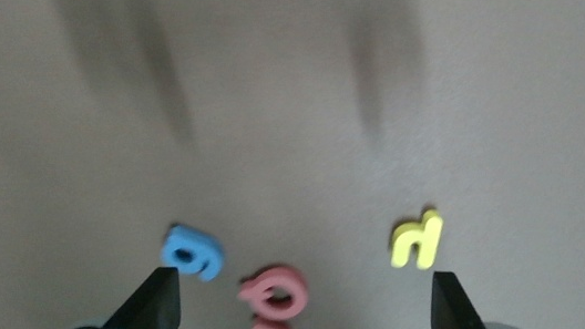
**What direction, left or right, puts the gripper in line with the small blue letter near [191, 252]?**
left

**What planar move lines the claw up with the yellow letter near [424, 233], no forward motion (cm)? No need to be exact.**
6 cm right and 0 cm up

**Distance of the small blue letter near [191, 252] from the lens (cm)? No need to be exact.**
around 24 cm

